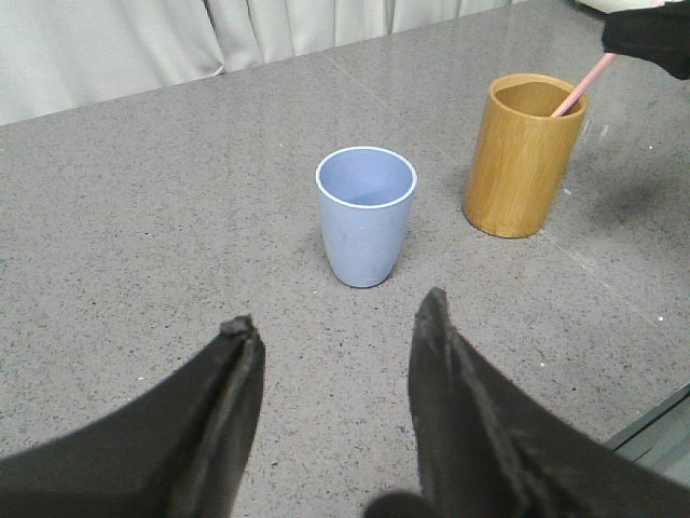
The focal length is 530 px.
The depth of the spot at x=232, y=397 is 94 mm.
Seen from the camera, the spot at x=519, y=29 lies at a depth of 875 mm.
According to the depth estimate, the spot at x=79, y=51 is 644 mm from the camera.
